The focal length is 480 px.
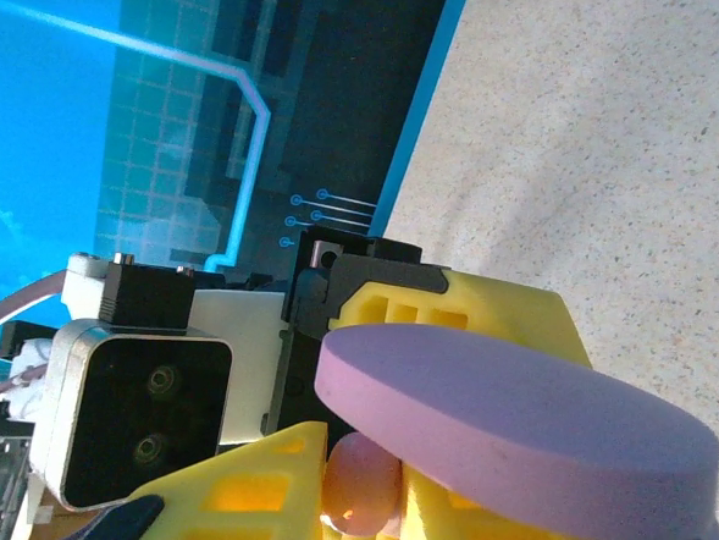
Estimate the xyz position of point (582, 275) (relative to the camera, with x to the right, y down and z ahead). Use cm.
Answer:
(18.7, 0.5, 40.1)

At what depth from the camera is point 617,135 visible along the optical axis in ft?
1.277

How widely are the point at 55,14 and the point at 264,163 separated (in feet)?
0.999

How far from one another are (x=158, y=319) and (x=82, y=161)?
0.614 m

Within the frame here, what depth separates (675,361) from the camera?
32.4cm

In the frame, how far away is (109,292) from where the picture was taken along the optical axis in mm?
127

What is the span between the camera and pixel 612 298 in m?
0.373

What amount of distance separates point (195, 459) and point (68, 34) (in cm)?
63.1

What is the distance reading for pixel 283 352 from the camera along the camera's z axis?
152 mm

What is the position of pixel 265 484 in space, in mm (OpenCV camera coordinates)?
(-14, 32, 71)

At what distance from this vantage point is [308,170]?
740 mm

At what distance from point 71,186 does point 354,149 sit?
0.406 metres

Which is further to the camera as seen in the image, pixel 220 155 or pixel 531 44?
pixel 220 155

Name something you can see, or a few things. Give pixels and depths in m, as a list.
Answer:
- earbud (364,481): 0.083 m
- case lid (513,420): 0.055 m

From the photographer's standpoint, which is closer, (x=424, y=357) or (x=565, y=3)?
(x=424, y=357)

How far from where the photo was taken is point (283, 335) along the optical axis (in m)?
0.156

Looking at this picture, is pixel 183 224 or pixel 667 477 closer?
pixel 667 477

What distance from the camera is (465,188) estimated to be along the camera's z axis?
567 mm
